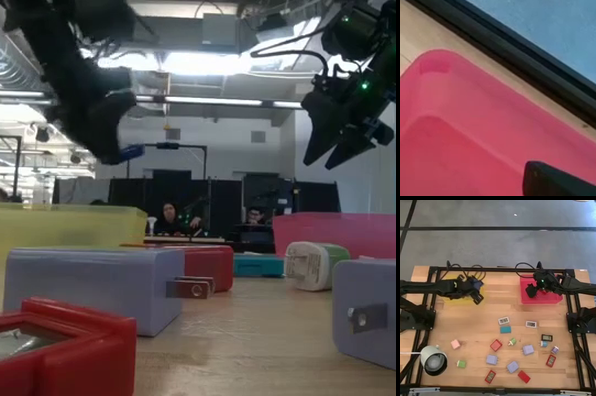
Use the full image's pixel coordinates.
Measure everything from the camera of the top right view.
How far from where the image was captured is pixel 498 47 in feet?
1.008

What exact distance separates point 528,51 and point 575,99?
50mm

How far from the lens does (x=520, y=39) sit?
314mm

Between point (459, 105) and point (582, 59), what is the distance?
0.962 meters

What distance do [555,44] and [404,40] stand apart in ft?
3.008

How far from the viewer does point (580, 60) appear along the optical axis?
1177 millimetres

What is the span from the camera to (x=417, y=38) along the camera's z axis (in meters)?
0.306

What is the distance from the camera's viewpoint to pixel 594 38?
1241mm

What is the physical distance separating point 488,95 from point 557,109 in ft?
0.280

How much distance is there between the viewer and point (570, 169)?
252 millimetres

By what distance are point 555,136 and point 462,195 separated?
2.94 inches

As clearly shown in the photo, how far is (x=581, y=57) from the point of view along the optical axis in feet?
3.895

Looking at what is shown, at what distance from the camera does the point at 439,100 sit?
266 millimetres

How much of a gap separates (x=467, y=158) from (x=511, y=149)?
3.1 centimetres

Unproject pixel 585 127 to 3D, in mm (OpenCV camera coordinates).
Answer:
(62, 22, 306)

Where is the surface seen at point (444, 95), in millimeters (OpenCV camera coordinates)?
(-37, -2, 260)

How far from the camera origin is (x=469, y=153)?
0.892ft

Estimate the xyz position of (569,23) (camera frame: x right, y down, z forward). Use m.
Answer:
(0.204, -0.226, 1.244)
